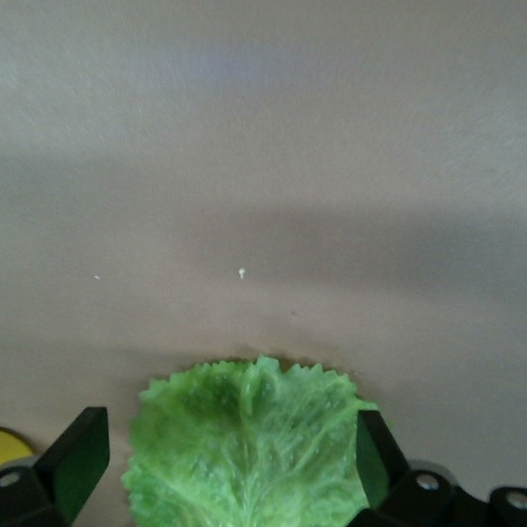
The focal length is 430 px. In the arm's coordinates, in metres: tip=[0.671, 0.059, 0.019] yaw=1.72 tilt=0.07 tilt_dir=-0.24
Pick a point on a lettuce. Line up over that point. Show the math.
Lettuce: at (243, 444)
Going straight down, the gripper lands at: (237, 406)
Error right in the picture ~ 0.003 m
Error up in the picture ~ -0.016 m
Picture right, in the arm's axes = (cos(yaw), sin(yaw)) = (cos(1.72), sin(1.72)) = (-0.149, 0.989)
Picture up, in the arm's axes = (-sin(yaw), cos(yaw)) = (-0.989, -0.149)
Move = error right * picture right + error up * picture up = 0.003 * (-0.149, 0.989) + (-0.016) * (-0.989, -0.149) = (0.015, 0.005) m
Goal = tip + move = (0.671, 0.059) + (0.015, 0.005) = (0.686, 0.064) m
Distance to move = sqrt(0.015**2 + 0.005**2) = 0.016 m
Lined up before the move (within 0.02 m)? 0.016 < 0.02, so yes
